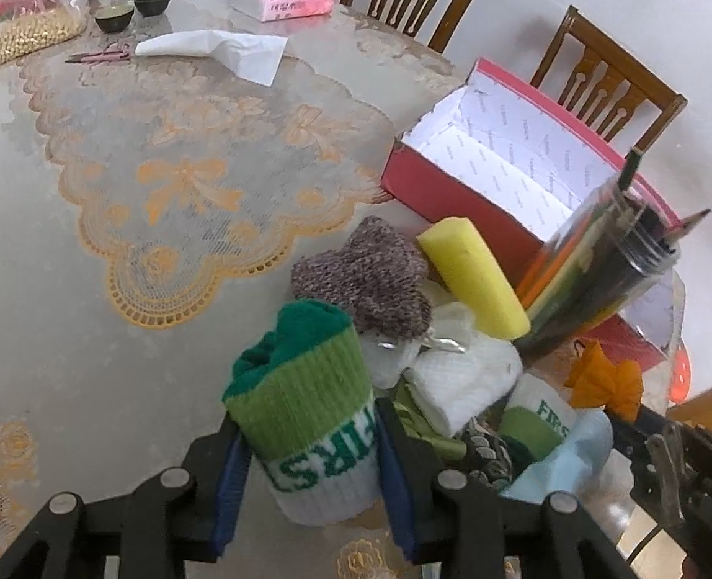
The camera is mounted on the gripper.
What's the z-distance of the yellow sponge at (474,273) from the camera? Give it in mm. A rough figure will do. 177 mm
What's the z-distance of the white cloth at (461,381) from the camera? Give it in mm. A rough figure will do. 202 mm
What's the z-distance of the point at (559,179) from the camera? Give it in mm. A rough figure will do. 355 mm
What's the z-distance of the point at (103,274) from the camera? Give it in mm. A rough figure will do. 198 mm
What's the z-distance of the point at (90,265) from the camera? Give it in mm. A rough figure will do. 198 mm
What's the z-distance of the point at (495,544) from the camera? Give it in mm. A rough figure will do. 57 mm
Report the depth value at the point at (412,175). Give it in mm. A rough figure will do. 271 mm
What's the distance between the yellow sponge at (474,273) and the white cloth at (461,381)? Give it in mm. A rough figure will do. 64 mm
